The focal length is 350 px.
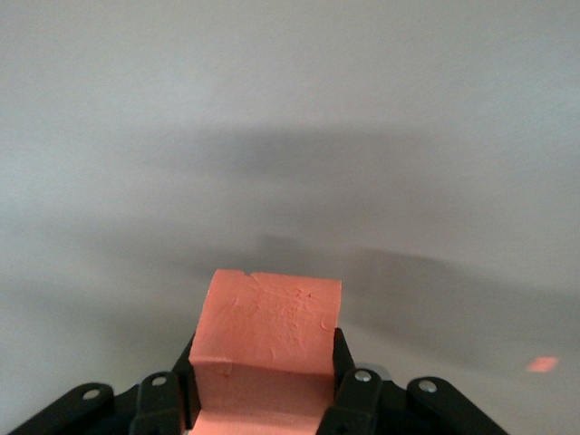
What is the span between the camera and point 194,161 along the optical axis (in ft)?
0.89

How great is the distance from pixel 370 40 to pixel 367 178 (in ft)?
0.27

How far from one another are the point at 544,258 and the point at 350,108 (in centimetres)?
14.4

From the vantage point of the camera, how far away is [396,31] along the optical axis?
0.20 metres

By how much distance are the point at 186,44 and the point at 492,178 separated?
0.732 feet

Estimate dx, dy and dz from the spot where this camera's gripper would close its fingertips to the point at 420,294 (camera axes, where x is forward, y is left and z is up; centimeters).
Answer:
(6.7, -9.6, 1.0)

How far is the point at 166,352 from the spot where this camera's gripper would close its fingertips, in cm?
20.2

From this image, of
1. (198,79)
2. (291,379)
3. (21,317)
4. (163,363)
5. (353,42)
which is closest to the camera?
(291,379)

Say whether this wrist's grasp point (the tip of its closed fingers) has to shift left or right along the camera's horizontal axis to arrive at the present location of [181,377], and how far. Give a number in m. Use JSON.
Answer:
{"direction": "left", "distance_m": 0.028}

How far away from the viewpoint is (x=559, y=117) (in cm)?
18.3

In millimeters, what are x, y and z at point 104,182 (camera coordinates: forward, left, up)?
(309, 166, 32)

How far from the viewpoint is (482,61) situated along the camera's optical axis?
19.1 centimetres

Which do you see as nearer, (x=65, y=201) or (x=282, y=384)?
(x=282, y=384)

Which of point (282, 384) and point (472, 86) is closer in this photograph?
point (282, 384)

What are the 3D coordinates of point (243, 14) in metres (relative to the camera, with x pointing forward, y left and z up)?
(0.232, 0.033, 0.137)

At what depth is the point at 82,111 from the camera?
11.84 inches

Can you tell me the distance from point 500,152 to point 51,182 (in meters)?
0.38

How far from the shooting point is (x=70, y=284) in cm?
35.2

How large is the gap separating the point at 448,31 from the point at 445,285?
0.493ft

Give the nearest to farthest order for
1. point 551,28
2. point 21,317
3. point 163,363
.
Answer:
point 551,28 < point 163,363 < point 21,317

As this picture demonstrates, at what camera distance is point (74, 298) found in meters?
0.35

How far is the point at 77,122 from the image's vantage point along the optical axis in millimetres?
306

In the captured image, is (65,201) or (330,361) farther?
(65,201)

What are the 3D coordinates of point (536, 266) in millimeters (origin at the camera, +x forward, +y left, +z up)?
(202, -142, -28)

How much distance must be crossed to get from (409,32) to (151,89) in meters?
0.19

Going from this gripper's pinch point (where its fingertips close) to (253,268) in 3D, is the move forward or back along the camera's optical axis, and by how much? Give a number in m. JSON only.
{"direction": "forward", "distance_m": 0.110}

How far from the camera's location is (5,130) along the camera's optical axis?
34.1 centimetres
